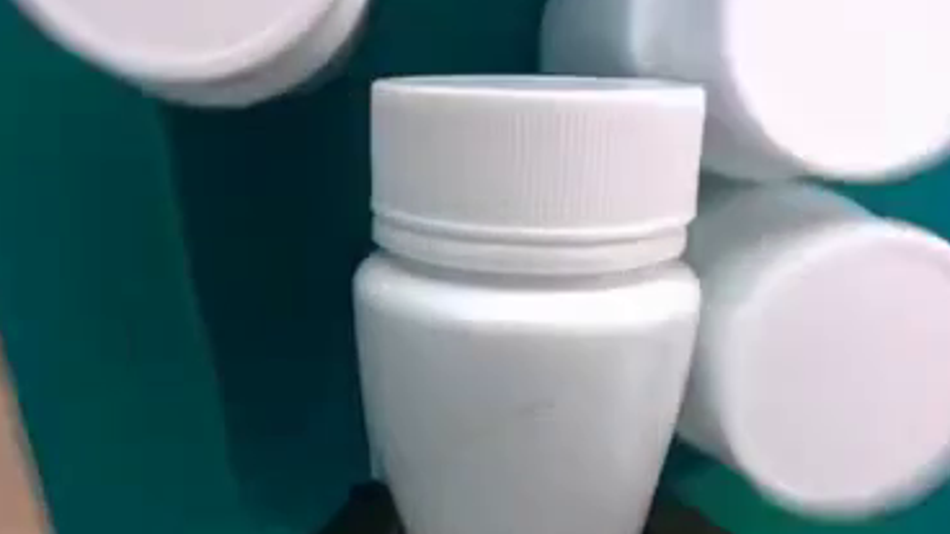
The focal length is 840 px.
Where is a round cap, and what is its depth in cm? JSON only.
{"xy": [538, 166], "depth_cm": 7.3}
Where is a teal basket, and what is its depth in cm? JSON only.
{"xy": [169, 220], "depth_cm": 15.3}
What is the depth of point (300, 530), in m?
0.176
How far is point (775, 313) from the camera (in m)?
0.097
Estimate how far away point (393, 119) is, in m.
0.079
